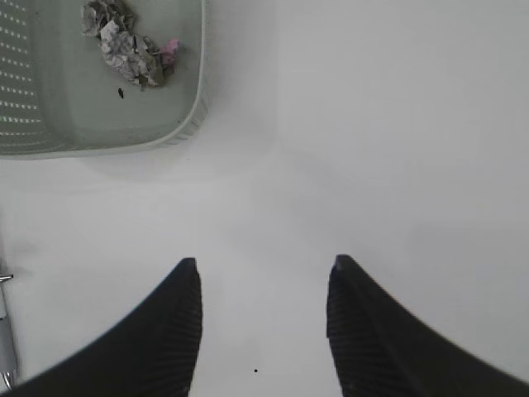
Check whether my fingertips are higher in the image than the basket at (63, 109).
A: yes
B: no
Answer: B
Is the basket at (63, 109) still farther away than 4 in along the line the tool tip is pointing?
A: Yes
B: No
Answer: A
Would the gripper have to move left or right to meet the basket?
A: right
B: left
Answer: B
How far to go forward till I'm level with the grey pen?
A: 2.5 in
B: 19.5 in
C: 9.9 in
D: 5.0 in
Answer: D
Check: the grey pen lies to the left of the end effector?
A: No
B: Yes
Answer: B
